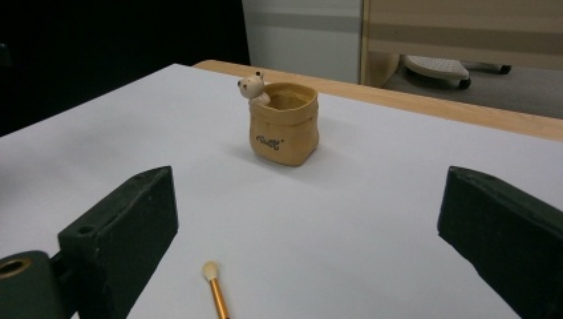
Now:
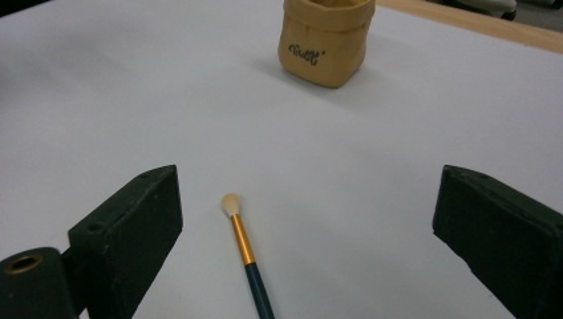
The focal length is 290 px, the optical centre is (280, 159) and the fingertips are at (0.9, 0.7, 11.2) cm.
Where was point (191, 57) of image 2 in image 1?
[179, 148]
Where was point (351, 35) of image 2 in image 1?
[301, 126]
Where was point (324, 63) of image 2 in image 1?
[284, 148]
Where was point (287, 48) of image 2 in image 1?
[255, 138]
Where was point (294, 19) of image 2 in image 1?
[257, 118]
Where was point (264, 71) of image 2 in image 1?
[239, 156]
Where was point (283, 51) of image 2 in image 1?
[253, 140]
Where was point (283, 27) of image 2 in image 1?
[250, 124]
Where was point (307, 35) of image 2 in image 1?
[268, 129]
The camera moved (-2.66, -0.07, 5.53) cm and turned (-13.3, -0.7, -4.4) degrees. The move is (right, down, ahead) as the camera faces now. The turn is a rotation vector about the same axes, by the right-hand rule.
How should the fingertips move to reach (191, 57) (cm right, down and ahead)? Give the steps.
In image 1: (179, 148)
Lens distortion: small
With the camera's turn undone = (179, 148) rotated by (13.3, 0.7, 4.4) degrees = (183, 71)
Parallax in y = 71 - 57 = 14 px
Pixels from centre = 71 - 159 = -88 px
Depth = (focal length * move down - pixels from centre * move ahead) / parallax = (290 * (-0.07) - (-88) * 5.53) / 14 = (-20.3 - (-486.64)) / 14 = 466.34 / 14 = 33.3 cm
Right of the camera = (x - centre x) * depth / focal length = (191 - 280) * 33.3 / 290 = -10.2 cm
Down from the camera = (y - centre y) * depth / focal length = (57 - 159) * 33.3 / 290 = -11.7 cm
Offset = (right, down, depth) - fingertips = (-10.2, -11.7, 33.3) - (0.9, 0.7, 11.2) = (-11.1, -12.4, 22.1) cm
Between the fingers? no
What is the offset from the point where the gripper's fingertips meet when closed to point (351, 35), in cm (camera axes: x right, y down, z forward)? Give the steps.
In image 1: (301, 126)
Lens distortion: small
With the camera's turn undone = (301, 126) rotated by (13.3, 0.7, 4.4) degrees = (311, 57)
Parallax in x = 311 - 351 = -40 px
Pixels from centre = 311 - 280 = 31 px
Depth = (focal length * move right - pixels from centre * move ahead) / parallax = (290 * (-2.66) - 31 * 5.53) / (-40) = (-771.4 - 171.43) / (-40) = -942.83 / (-40) = 23.6 cm
Right of the camera = (x - centre x) * depth / focal length = (351 - 280) * 23.6 / 290 = 5.8 cm
Down from the camera = (y - centre y) * depth / focal length = (35 - 159) * 23.6 / 290 = -10.1 cm
Offset = (right, down, depth) - fingertips = (5.8, -10.1, 23.6) - (0.9, 0.7, 11.2) = (4.9, -10.8, 12.4) cm
Between the fingers? no
